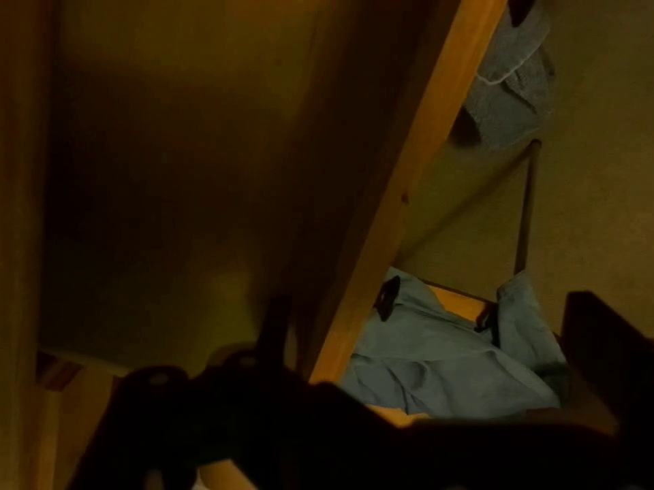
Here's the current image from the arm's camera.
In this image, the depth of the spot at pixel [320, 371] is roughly 24 cm.
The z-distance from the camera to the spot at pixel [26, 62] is 18 cm.
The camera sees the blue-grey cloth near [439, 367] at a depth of 53 cm.
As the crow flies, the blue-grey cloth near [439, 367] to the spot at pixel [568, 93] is 52 cm.
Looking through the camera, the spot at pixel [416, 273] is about 94 cm away.
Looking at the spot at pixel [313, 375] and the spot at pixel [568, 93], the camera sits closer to the spot at pixel [313, 375].
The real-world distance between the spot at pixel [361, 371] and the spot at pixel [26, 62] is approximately 45 cm.
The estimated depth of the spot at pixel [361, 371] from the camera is 55 cm.
